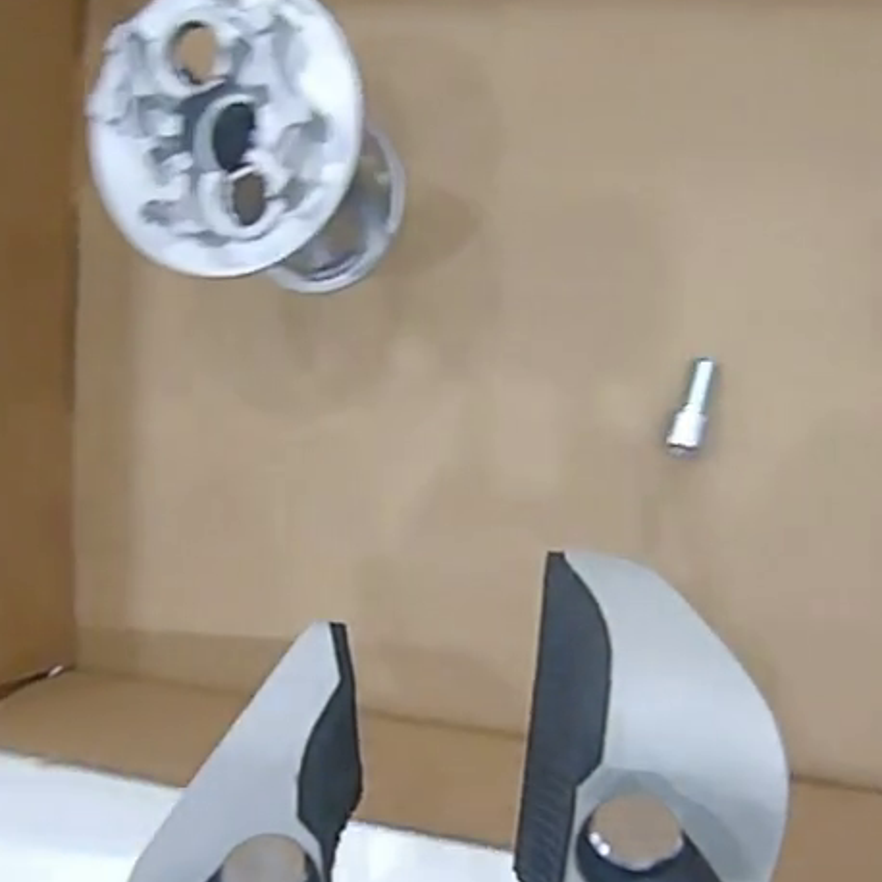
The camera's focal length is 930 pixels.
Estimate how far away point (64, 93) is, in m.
0.234
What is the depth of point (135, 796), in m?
0.285
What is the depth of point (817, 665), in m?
0.224
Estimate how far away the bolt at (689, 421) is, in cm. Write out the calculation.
Actual span ~ 2.5 cm
Edges: (678, 457), (711, 358)
Span in pixels = sqrt((711 - 678)**2 + (457 - 358)**2) = 104 px
Depth = focal length * actual span / span in pixels = 930 * 2.5 / 104 = 22.4 cm
